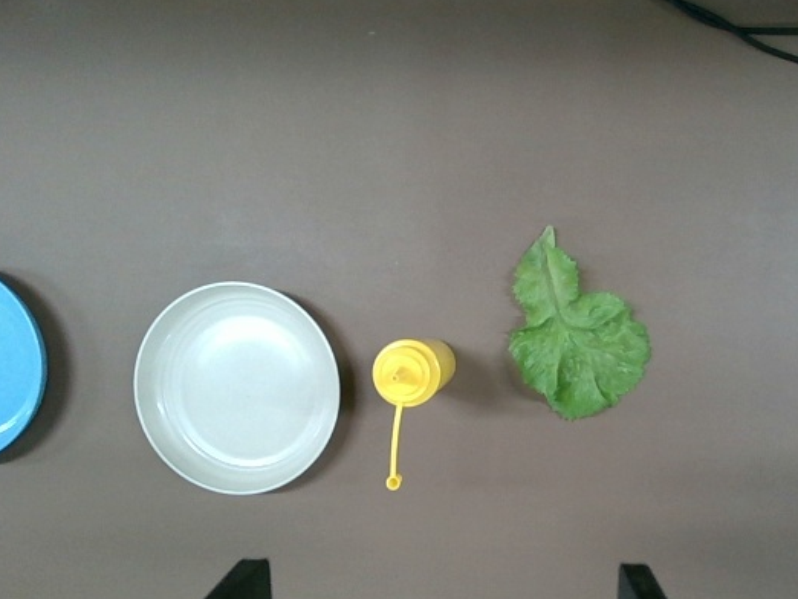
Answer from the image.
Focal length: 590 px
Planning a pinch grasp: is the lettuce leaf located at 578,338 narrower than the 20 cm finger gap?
Yes

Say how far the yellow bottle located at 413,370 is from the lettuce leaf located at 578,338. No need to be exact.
Approximately 19 cm

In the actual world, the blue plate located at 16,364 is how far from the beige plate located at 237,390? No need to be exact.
Approximately 23 cm

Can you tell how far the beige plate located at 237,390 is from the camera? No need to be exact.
Approximately 56 cm

